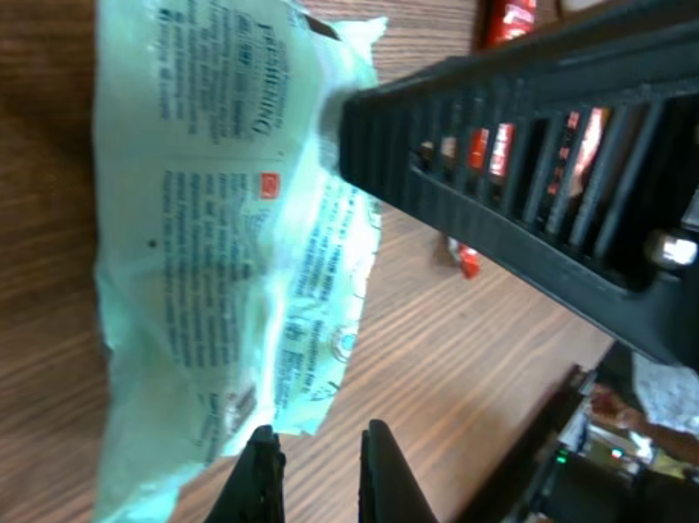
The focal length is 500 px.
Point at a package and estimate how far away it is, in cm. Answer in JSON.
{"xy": [240, 234], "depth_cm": 9.7}
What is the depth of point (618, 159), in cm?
8.8
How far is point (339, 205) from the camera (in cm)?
11.9
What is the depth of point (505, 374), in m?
0.363
